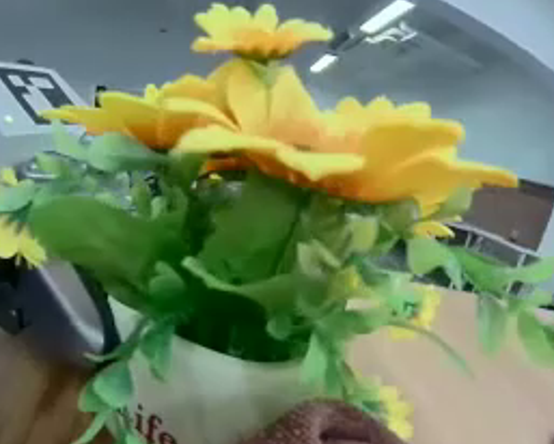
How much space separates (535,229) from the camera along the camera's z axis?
2.99 metres

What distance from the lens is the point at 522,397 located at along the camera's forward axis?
267 millimetres

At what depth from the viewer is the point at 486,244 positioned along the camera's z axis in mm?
3486

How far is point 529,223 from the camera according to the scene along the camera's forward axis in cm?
308.6

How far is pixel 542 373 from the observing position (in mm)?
326

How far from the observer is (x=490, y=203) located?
3.69m

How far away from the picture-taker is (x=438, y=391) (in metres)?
0.26

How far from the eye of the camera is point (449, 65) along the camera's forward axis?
4520mm
